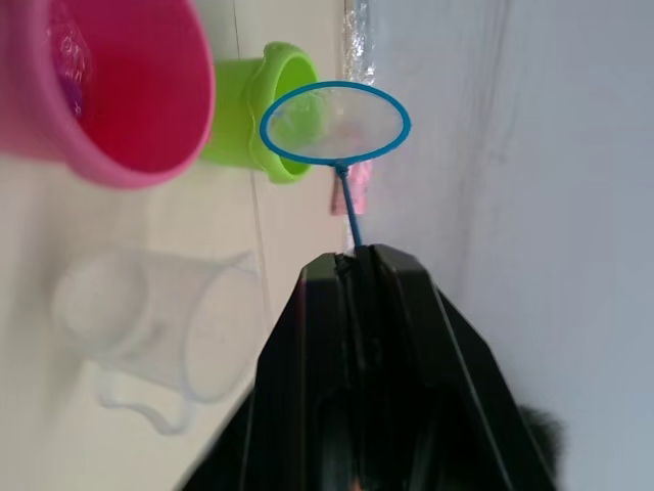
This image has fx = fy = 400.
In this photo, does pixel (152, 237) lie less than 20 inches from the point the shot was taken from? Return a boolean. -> True
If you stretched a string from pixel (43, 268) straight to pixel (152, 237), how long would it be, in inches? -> Around 3.5 inches, point to point.
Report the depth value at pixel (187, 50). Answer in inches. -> The camera is 8.8 inches from pixel (187, 50).
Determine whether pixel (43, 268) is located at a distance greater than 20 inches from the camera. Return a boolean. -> False
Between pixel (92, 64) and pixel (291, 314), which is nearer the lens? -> I'd say pixel (291, 314).
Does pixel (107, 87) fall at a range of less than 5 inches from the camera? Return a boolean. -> False
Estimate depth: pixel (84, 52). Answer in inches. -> I'd estimate 9.0 inches.
